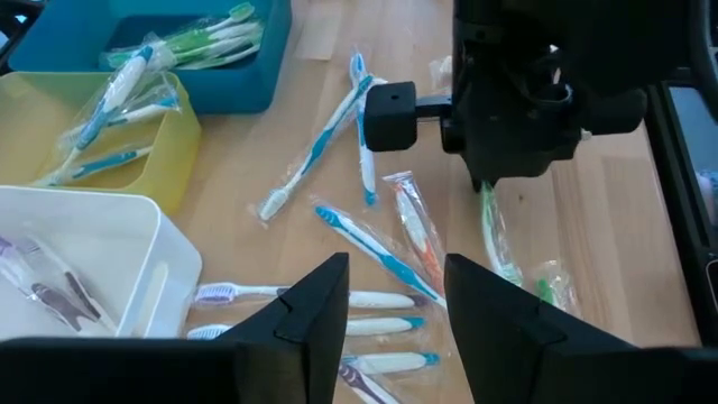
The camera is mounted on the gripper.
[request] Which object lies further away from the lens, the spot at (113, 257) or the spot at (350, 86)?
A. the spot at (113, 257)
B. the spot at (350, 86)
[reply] B.
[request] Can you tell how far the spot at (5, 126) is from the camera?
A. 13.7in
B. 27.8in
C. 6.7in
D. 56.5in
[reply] A.
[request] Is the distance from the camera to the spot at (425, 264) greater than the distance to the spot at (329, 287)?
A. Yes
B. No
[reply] A.
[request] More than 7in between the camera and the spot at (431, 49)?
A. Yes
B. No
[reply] A.
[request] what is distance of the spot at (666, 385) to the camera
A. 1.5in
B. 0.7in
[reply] A.
